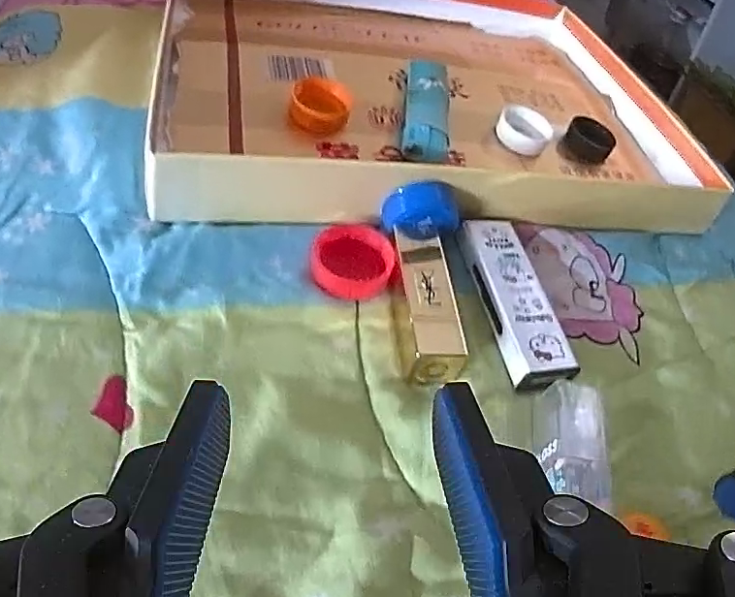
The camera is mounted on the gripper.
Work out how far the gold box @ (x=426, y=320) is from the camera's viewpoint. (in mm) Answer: approximately 203 mm
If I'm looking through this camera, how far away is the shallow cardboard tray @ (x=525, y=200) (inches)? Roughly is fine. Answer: approximately 10 in
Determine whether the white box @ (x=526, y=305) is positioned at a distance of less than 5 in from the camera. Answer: no
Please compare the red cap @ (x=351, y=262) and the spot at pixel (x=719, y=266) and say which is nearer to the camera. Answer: the red cap @ (x=351, y=262)
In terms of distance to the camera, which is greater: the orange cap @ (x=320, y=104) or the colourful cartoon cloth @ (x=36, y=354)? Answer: the orange cap
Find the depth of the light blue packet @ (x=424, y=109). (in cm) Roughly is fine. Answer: approximately 29 cm
